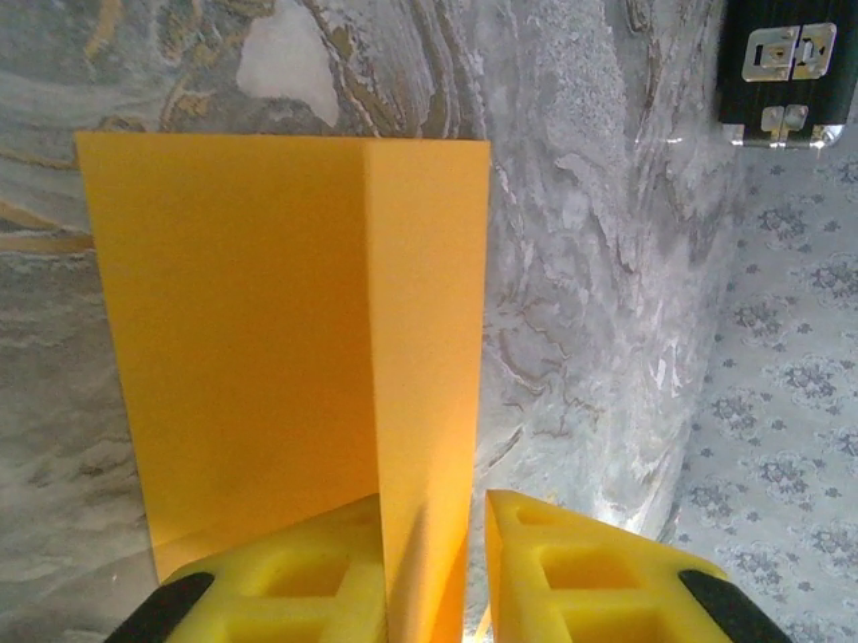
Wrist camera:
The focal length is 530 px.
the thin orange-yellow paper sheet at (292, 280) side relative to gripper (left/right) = Left.
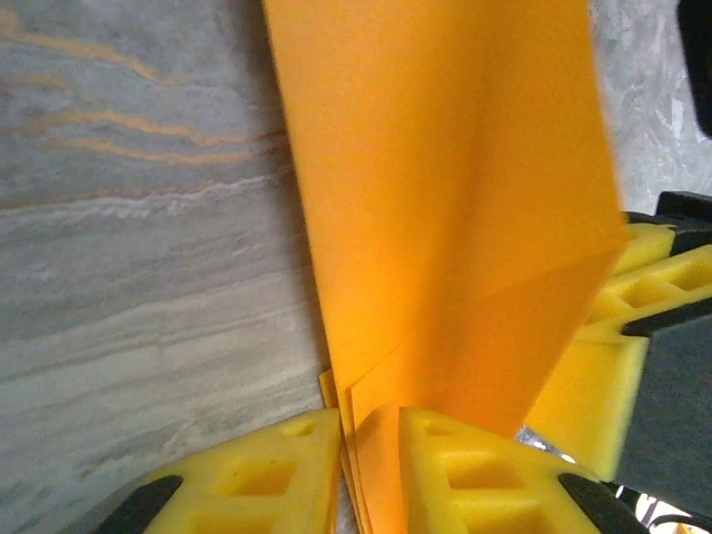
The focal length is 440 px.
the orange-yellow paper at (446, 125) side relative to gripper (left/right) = Right.
